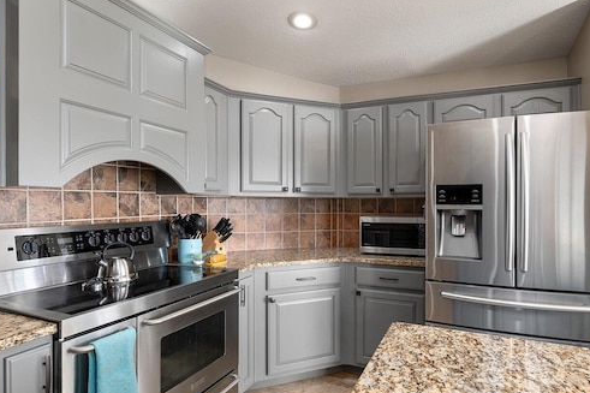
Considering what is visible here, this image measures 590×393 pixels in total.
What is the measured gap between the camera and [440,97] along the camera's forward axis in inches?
108

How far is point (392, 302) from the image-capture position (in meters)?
2.54

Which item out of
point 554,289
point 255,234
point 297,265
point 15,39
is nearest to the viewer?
point 15,39

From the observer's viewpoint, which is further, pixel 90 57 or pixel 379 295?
pixel 379 295

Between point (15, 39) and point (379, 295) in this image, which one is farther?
point (379, 295)

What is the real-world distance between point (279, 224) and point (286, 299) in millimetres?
835

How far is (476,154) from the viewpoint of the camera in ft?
6.75

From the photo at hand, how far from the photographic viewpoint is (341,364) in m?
2.73

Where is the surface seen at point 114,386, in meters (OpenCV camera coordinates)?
(-0.67, 0.71, 1.37)

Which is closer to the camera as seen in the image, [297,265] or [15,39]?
[15,39]

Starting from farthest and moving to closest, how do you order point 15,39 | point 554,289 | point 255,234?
point 255,234
point 554,289
point 15,39

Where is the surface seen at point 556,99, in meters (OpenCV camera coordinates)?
(1.78, -0.66, 2.40)

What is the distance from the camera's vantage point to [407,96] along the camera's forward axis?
2.85m

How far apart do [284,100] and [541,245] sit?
79.9 inches

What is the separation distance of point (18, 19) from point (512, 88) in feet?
9.23

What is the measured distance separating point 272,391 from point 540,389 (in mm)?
2126

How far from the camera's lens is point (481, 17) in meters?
2.17

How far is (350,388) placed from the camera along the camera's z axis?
101 inches

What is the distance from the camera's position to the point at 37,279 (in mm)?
1709

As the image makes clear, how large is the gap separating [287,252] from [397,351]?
2.06 meters

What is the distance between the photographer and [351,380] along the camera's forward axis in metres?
2.64

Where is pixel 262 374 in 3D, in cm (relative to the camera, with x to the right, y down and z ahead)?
(-22, 122, 248)

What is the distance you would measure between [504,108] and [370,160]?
1035mm
